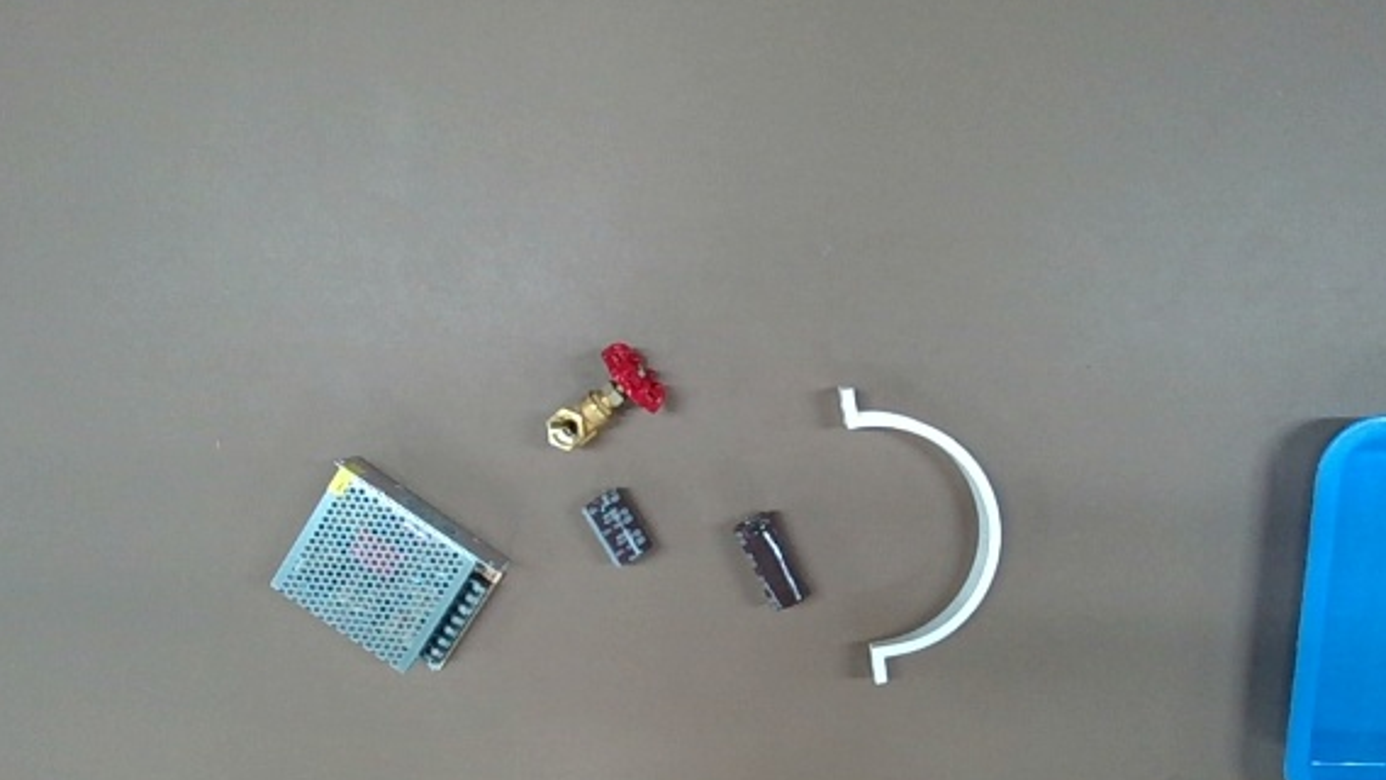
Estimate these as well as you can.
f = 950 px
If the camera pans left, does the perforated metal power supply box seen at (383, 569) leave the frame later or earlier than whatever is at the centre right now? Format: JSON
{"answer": "later"}
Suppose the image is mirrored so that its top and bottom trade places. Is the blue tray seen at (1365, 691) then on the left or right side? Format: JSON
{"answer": "right"}
